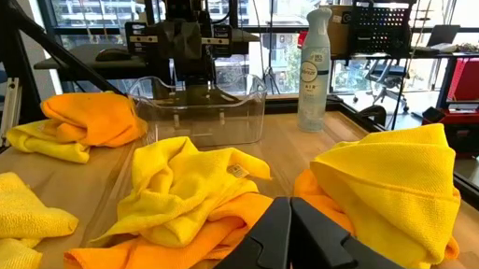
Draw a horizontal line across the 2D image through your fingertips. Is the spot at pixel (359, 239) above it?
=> No
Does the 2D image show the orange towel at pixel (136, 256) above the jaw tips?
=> No
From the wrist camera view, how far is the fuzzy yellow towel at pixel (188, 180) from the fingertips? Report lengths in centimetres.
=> 26.8 cm
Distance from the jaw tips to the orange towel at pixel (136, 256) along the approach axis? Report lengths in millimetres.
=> 154 mm
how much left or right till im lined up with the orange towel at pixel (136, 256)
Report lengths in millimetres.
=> Left by 139 mm
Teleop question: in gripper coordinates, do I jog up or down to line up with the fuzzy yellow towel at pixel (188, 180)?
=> Down
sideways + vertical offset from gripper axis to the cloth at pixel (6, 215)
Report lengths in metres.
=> Left by 0.277 m and down by 0.108 m
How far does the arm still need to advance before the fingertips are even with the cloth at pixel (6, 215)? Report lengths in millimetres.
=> 173 mm
